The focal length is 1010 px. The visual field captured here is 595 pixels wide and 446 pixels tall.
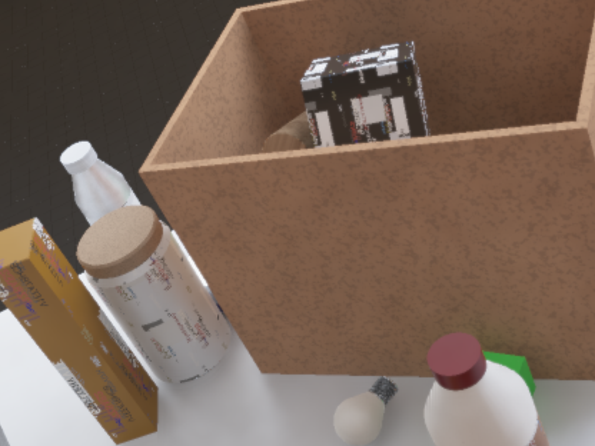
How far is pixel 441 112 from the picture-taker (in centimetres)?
82.1

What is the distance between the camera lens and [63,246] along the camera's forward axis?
7.570 ft

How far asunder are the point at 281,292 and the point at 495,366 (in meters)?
0.205

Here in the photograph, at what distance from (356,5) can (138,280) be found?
26.9 cm

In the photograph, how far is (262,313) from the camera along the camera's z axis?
2.491ft

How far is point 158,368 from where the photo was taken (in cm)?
83.1

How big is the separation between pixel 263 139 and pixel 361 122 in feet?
0.509

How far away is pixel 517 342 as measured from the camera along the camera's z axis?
0.693 m

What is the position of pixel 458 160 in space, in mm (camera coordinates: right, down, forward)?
(94, -36, 591)

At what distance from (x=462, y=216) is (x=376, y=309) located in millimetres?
121

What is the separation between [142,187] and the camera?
93.11 inches

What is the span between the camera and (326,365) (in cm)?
78.2

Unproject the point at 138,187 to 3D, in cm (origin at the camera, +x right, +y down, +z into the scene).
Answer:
(-37.7, -8.3, 237.2)

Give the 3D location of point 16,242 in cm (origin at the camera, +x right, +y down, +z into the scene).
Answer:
(-20.0, 1.4, 71.3)

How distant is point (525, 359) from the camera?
0.692 m

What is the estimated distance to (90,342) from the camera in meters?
0.747

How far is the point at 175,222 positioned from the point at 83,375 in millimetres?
149
